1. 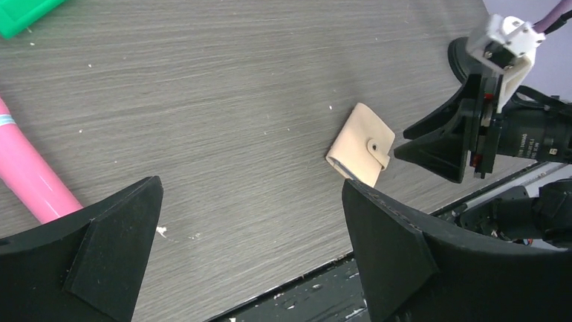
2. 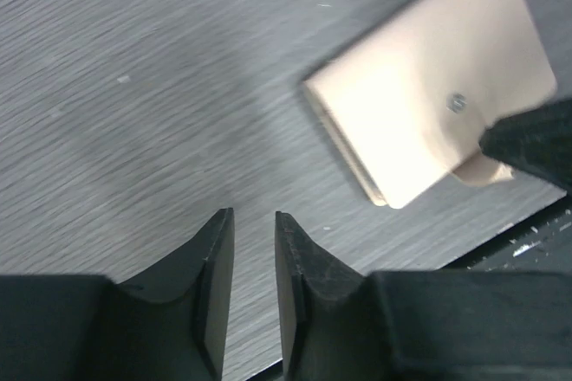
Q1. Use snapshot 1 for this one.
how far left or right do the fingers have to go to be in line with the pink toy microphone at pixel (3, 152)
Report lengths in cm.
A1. 20.3 to the left

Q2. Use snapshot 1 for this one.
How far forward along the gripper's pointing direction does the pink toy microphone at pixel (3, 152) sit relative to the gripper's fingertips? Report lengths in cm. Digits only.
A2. 8.0

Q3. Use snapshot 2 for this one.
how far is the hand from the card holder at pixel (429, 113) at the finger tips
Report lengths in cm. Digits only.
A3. 9.8

